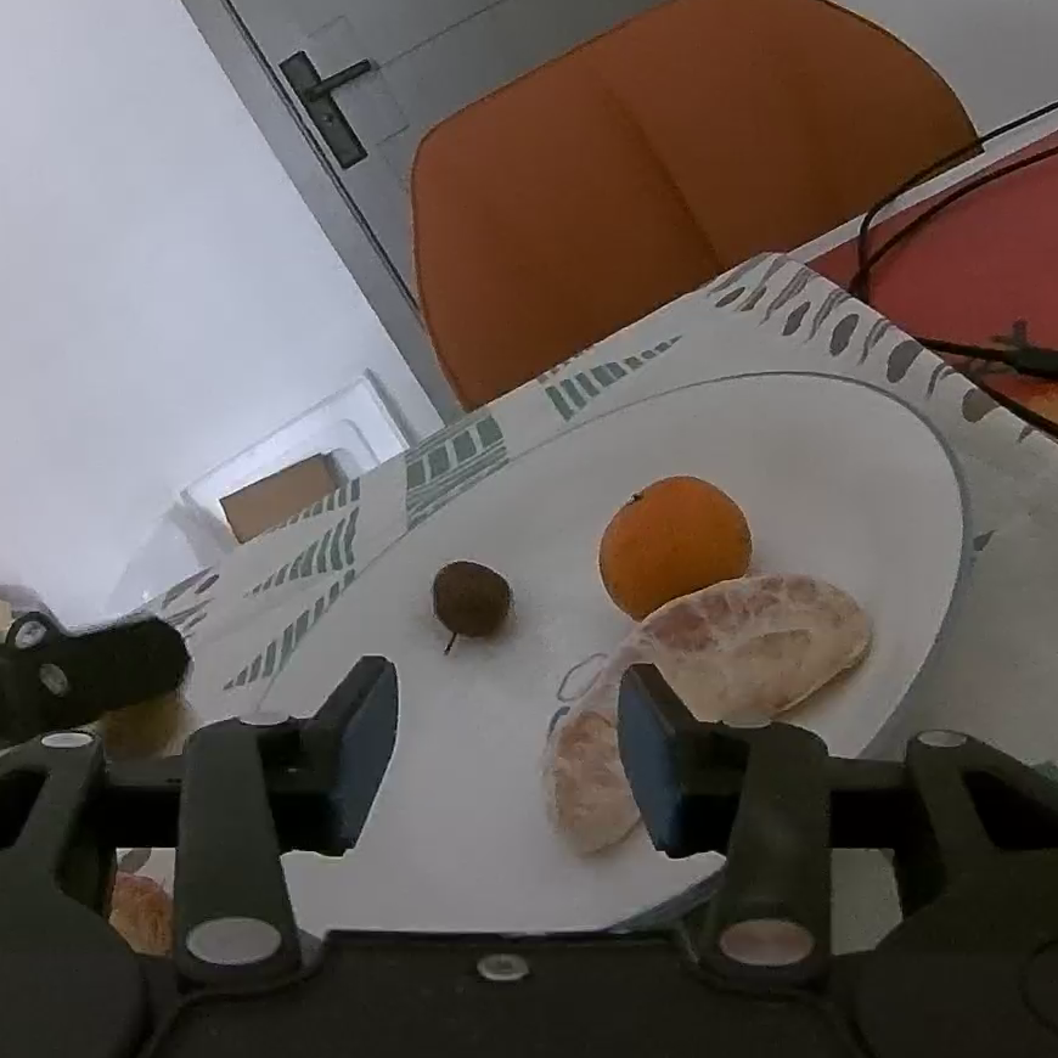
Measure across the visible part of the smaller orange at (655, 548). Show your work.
Actual size ≈ 4.2 cm
Endpoints: (601, 572), (740, 511)
Size in pixels = √((740 - 601)² + (572 - 511)²) = 152 px
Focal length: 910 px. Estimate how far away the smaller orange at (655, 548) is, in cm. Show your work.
Depth = focal length × actual size / size in pixels = 910 × 4.2 / 152 = 25.1 cm
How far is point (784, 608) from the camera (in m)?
0.208
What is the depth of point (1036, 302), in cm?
30.6
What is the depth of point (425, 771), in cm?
25.1
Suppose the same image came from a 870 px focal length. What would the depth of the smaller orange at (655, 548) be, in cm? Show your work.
Depth = focal length × actual size / size in pixels = 870 × 4.2 / 152 = 24.0 cm
